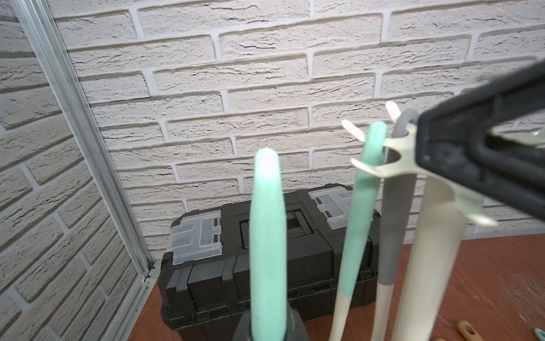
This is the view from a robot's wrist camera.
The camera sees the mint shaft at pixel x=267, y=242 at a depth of 7 centimetres.
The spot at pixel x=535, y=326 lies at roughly 40 centimetres from the camera.
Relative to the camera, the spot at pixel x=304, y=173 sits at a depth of 57 centimetres.
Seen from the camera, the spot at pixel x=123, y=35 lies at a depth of 45 centimetres.
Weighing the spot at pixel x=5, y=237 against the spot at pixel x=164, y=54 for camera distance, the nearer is the spot at pixel x=5, y=237.
